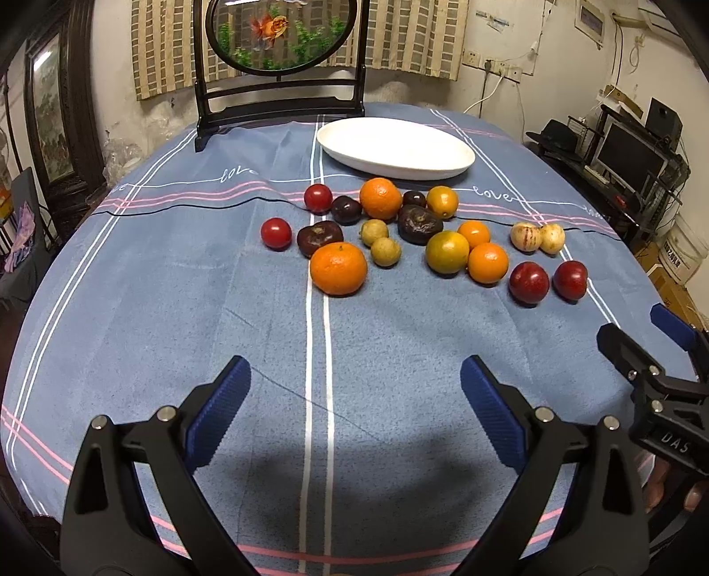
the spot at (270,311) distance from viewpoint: 19.9 cm.
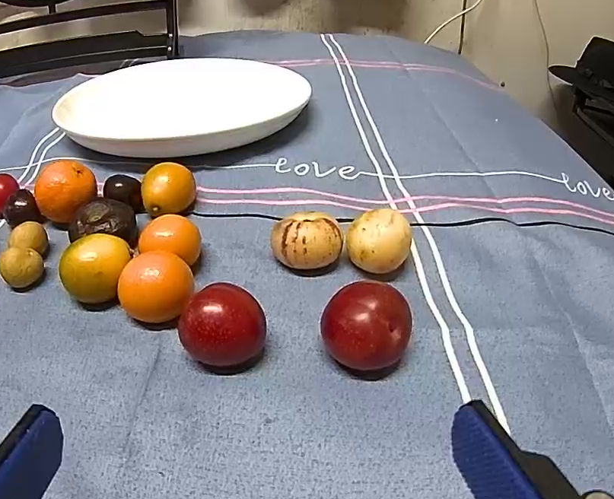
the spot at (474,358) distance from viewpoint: 22.0 cm.
